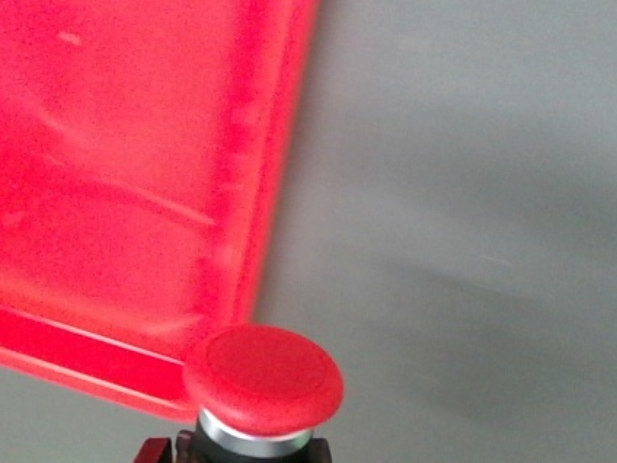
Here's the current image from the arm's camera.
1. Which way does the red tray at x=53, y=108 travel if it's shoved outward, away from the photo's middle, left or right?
left
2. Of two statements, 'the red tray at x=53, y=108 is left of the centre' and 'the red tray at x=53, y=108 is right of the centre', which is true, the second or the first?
the first
